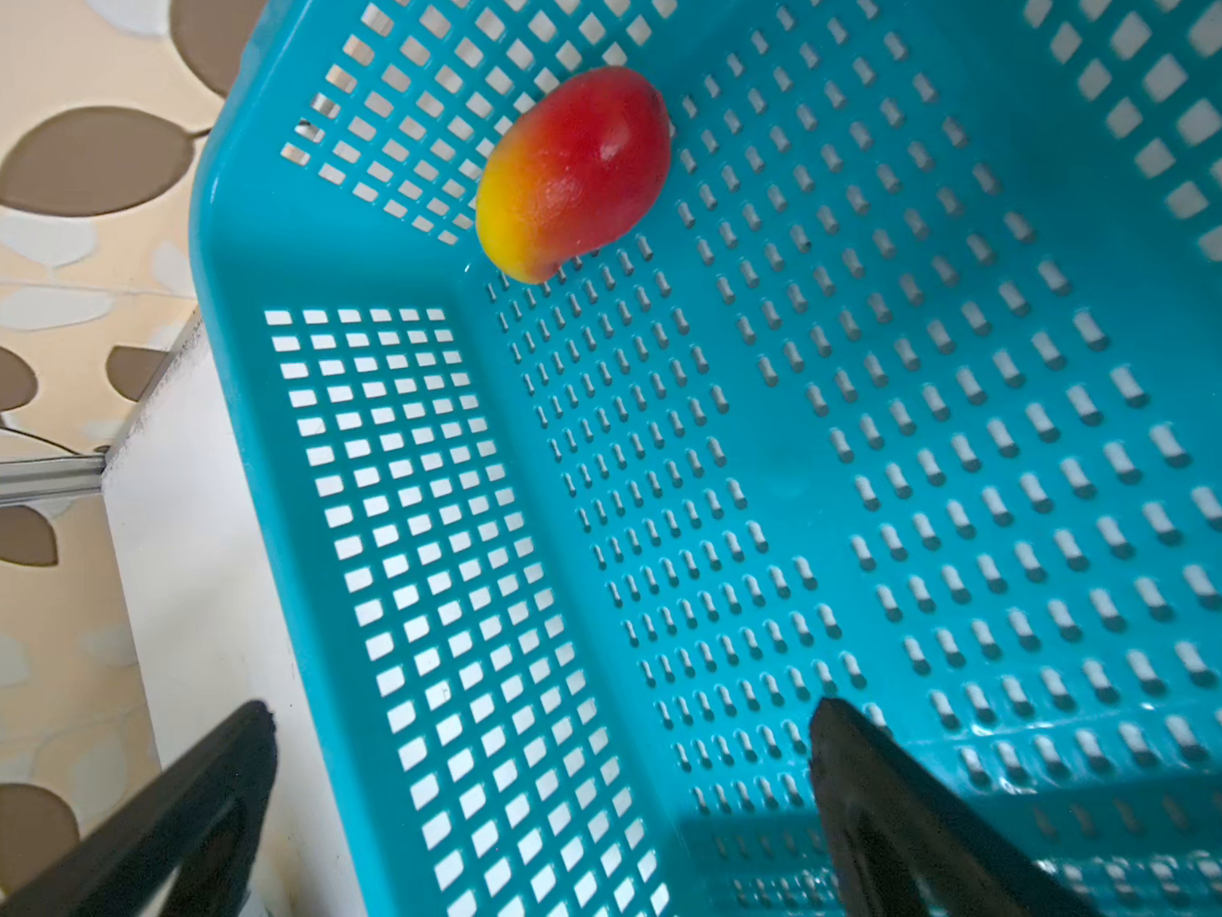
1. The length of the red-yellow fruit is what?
~0.074 meters
